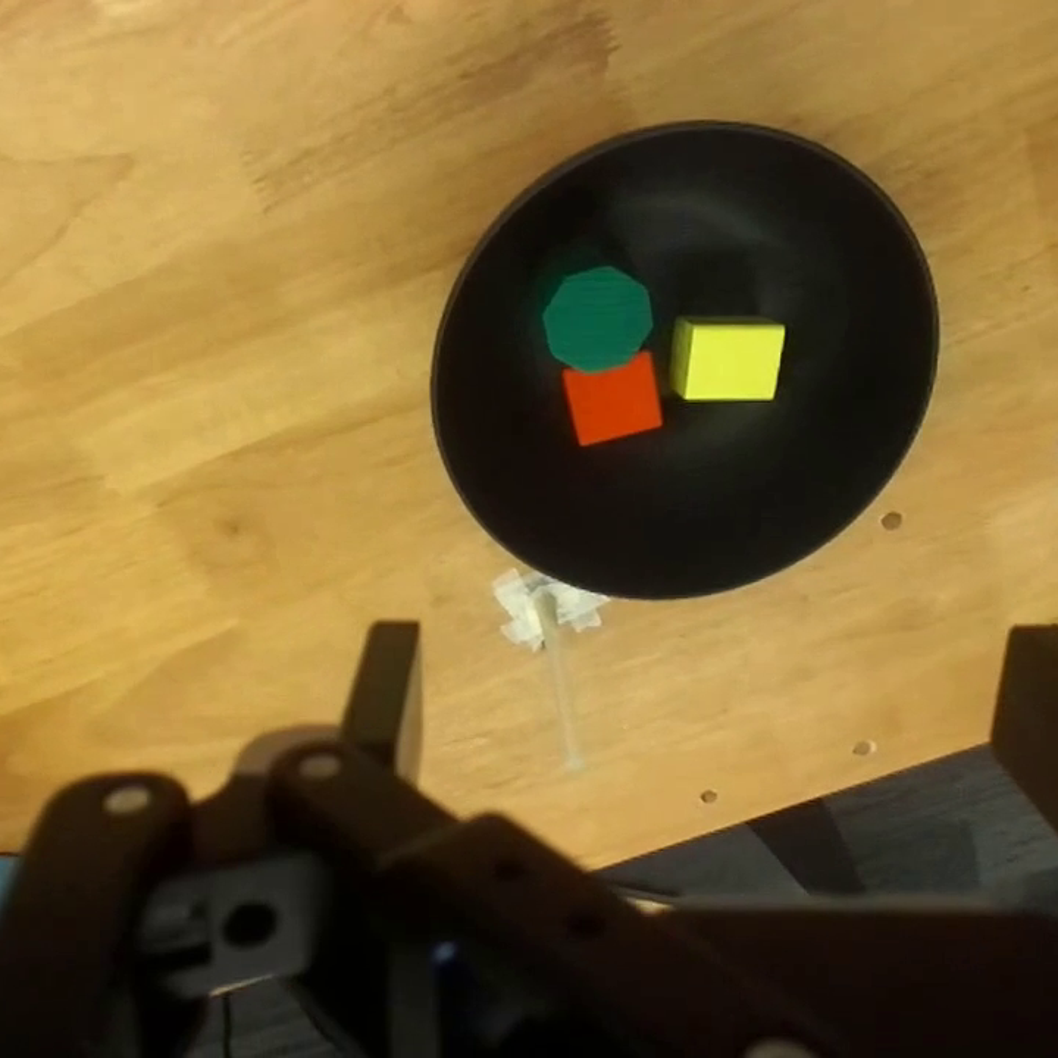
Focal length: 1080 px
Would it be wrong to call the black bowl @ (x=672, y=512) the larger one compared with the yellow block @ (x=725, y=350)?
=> no
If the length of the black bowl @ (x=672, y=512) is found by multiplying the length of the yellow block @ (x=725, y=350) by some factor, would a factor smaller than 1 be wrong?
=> yes
